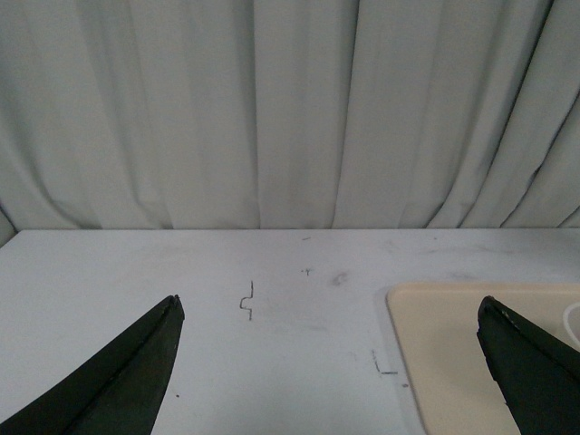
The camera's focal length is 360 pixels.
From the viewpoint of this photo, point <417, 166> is 20.6 inches away.
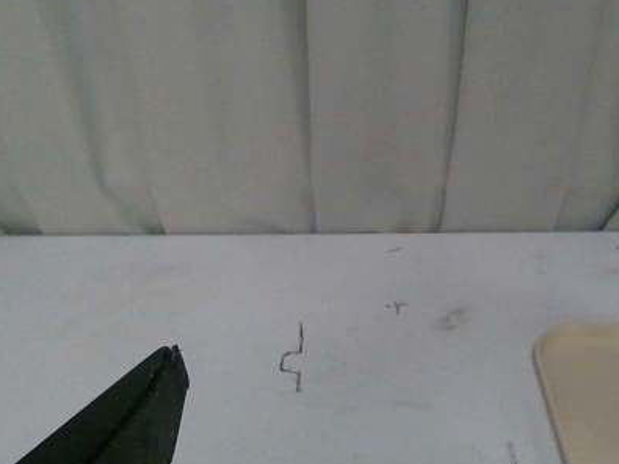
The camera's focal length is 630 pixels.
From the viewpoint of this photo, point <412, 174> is 21.4 inches away.
